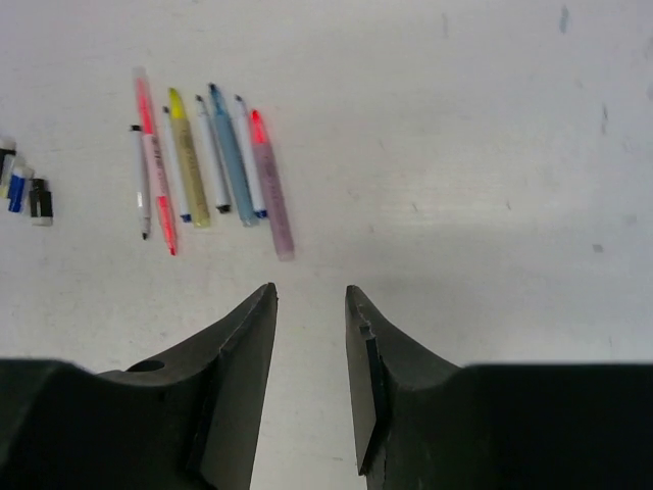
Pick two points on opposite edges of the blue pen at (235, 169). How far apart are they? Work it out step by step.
True span: about 10.6 cm
Opposite edges: (212, 84), (251, 225)
Apparent span = sqrt((251 - 212)^2 + (225 - 84)^2) = 146 px
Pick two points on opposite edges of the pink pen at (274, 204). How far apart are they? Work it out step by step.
True span: about 10.7 cm
Opposite edges: (254, 110), (287, 260)
Apparent span = sqrt((287 - 254)^2 + (260 - 110)^2) = 154 px
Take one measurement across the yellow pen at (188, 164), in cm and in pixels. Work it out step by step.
True span: about 10.5 cm
Opposite edges: (172, 89), (202, 226)
Apparent span = sqrt((202 - 172)^2 + (226 - 89)^2) = 140 px
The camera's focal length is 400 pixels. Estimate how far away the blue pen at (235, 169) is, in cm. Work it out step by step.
Depth = focal length * true span / apparent span = 400 * 10.6 / 146 = 29.0 cm
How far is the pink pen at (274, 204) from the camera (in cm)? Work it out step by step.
Depth = focal length * true span / apparent span = 400 * 10.7 / 154 = 27.8 cm
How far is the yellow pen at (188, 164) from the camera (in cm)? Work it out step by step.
Depth = focal length * true span / apparent span = 400 * 10.5 / 140 = 30.0 cm
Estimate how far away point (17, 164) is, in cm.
35.5
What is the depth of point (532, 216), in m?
0.228
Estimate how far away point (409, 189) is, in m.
0.249
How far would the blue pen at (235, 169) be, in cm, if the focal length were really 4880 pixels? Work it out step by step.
Depth = focal length * true span / apparent span = 4880 * 10.6 / 146 = 354.3 cm
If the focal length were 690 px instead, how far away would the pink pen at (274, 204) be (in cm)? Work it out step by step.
Depth = focal length * true span / apparent span = 690 * 10.7 / 154 = 47.9 cm
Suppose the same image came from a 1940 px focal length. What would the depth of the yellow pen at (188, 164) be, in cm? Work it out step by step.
Depth = focal length * true span / apparent span = 1940 * 10.5 / 140 = 145.5 cm
